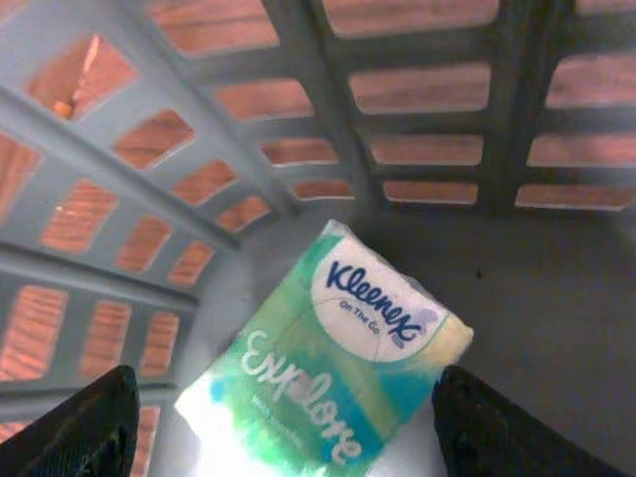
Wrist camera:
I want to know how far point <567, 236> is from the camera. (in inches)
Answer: 5.1 inches
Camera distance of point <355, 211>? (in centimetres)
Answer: 14.1 centimetres
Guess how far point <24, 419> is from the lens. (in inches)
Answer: 3.7 inches
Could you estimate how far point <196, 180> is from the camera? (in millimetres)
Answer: 113 millimetres
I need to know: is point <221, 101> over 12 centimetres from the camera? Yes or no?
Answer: No
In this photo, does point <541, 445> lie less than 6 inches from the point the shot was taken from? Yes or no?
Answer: Yes
